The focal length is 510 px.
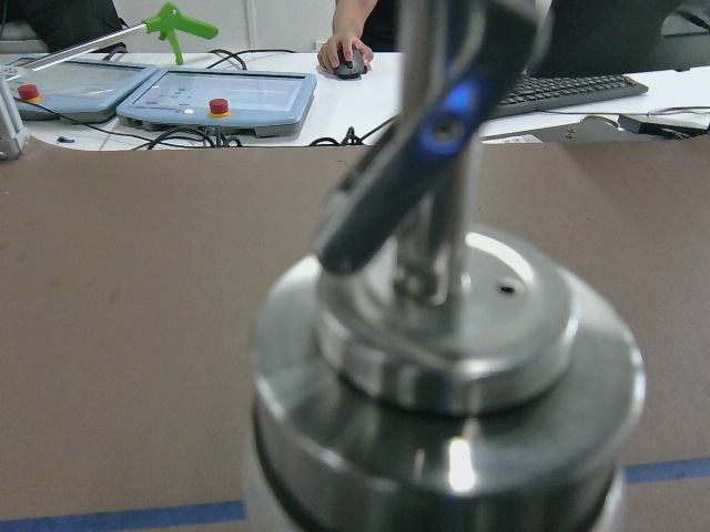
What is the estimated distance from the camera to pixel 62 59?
36.90 inches

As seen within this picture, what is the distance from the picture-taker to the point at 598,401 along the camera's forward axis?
115 mm

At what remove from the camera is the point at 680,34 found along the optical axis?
0.69 meters

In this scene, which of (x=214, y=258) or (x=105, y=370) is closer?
(x=105, y=370)

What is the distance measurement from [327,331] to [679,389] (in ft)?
0.98

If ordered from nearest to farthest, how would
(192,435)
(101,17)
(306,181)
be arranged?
(192,435) < (306,181) < (101,17)

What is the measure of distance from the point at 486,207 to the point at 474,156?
0.39 meters

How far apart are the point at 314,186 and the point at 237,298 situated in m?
0.17

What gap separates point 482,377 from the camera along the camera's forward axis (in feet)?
0.35

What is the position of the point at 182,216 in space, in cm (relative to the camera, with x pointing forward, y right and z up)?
(45.5, -15.4, 4.2)

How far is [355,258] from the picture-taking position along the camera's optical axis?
0.361 ft

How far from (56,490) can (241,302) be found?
0.521ft

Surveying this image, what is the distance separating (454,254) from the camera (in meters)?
0.12

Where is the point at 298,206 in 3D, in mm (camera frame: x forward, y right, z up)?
(474, -53, 53)

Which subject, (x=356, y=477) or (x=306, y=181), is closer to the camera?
(x=356, y=477)

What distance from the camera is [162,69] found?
0.96 metres

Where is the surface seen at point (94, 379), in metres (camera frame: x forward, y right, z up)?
(0.315, -0.160, -0.071)

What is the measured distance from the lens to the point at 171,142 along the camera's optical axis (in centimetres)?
75.2

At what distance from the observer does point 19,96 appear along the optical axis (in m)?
0.82

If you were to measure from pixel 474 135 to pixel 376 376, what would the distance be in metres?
0.05

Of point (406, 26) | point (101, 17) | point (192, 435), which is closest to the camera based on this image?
point (406, 26)

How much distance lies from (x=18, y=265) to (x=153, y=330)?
0.14m

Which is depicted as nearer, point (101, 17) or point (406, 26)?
point (406, 26)
